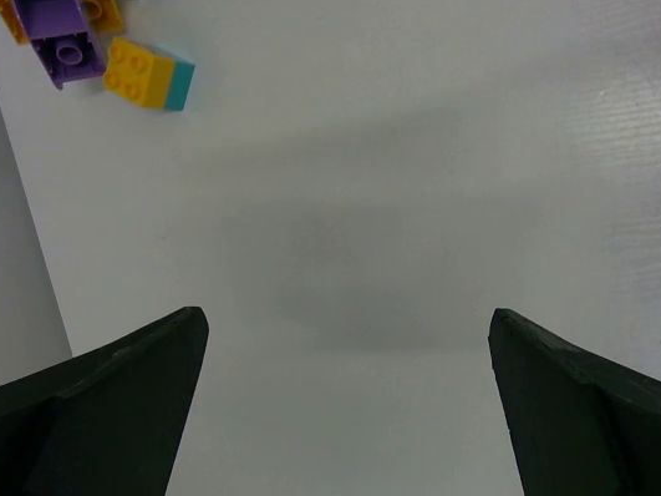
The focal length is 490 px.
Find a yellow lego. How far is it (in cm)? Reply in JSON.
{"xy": [138, 75], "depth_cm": 28.6}
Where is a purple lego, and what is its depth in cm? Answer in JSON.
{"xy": [46, 4], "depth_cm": 26.4}
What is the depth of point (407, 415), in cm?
32.3
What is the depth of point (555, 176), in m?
0.260
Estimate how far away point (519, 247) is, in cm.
27.4
